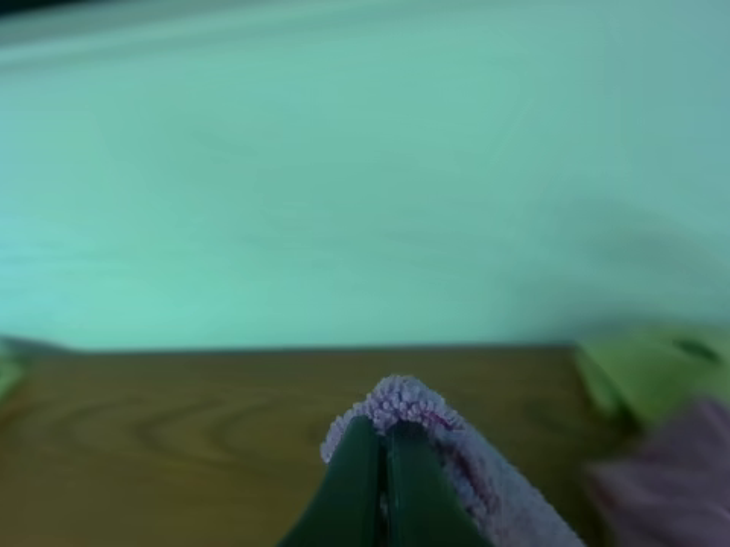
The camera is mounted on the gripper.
**I'd like the distance from the camera to the spot at (355, 104). I need it in meters. Digits only.**
0.391

**is the spot at (324, 116) behind the spot at (554, 64) depth-wise
Answer yes or no.**
Yes.

**depth of the spot at (539, 87)
I need it in meters. Digits only.**
0.358

**How far away does the spot at (501, 216) sit from the point where this was shot in meters? Digits only.**
0.437

**Determine whether the spot at (557, 56) is located at a distance greater than 0.6 meters from the camera. Answer yes or no.**
No.

**Report the depth value at the spot at (136, 23). I need it in meters. Digits only.**
0.385

